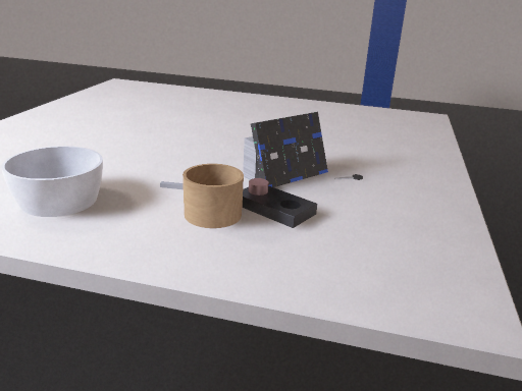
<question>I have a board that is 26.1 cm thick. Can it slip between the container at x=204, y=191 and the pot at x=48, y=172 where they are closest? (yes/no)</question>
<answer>No</answer>
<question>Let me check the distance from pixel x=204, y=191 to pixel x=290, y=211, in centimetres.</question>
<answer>12.5 cm</answer>
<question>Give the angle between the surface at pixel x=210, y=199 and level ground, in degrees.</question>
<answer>89°</answer>
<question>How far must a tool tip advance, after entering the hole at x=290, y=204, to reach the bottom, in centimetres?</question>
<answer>0.7 cm</answer>
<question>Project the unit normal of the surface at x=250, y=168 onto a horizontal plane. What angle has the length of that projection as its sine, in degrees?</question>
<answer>90°</answer>
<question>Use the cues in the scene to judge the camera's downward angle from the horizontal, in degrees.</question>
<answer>25°</answer>
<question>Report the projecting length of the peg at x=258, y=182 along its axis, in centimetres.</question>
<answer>1.5 cm</answer>
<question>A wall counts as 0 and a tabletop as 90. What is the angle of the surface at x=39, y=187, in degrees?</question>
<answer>7°</answer>
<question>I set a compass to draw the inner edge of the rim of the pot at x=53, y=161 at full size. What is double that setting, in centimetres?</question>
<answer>12.5 cm</answer>
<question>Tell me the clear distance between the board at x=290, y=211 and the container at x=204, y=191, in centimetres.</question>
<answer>0.6 cm</answer>
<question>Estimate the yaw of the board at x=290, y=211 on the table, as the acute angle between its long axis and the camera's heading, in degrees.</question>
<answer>53°</answer>
